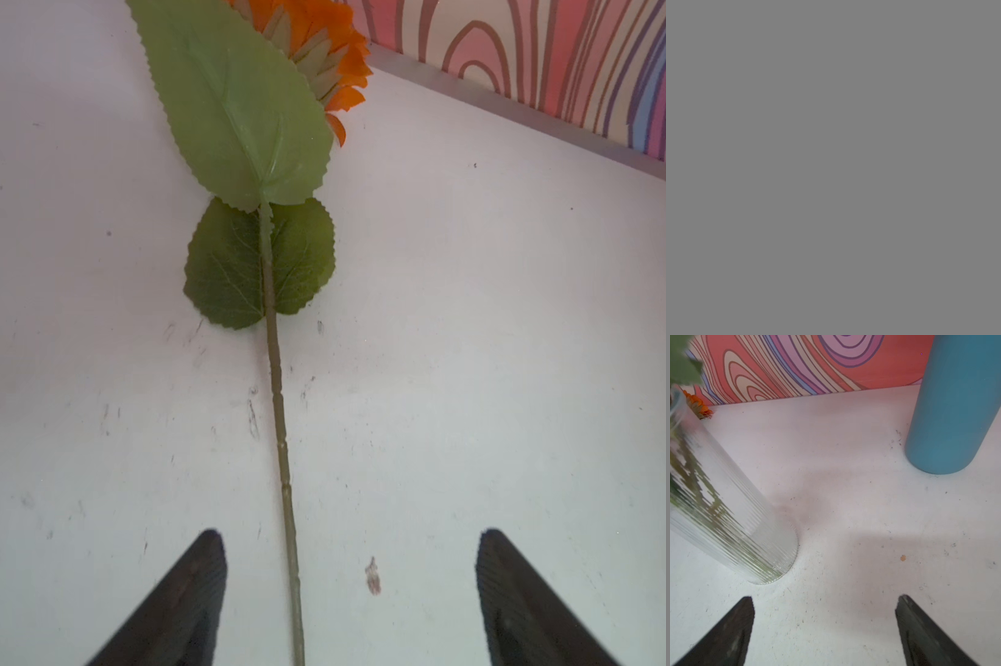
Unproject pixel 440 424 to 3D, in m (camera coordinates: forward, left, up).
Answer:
(0.214, -0.058, -0.045)

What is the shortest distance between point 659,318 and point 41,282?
36.9 centimetres

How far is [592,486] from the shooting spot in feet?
0.764

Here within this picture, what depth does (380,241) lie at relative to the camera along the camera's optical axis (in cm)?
22.8

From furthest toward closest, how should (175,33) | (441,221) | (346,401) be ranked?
1. (441,221)
2. (346,401)
3. (175,33)

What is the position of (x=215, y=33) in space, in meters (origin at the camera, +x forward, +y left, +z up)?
(0.146, 0.041, 0.100)

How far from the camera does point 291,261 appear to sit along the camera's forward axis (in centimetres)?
18.9

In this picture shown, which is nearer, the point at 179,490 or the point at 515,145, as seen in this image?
the point at 179,490

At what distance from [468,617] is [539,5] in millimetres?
333

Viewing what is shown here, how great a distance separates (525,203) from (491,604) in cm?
24.5

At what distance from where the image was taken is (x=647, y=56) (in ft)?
0.884

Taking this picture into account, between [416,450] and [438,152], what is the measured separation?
17.2cm

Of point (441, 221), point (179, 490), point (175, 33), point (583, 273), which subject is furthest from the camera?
point (583, 273)

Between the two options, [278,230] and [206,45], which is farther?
[278,230]

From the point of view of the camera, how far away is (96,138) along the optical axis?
198 mm

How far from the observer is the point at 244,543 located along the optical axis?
17.7cm

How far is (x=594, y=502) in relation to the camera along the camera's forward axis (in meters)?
0.231

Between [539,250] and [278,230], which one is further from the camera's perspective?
[539,250]

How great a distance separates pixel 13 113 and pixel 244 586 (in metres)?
0.220

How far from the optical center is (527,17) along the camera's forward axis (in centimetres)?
25.6

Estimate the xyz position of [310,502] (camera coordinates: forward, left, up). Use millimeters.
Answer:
(188, 10, -72)

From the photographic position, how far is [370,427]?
0.203 metres

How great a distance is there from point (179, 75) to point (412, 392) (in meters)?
0.167
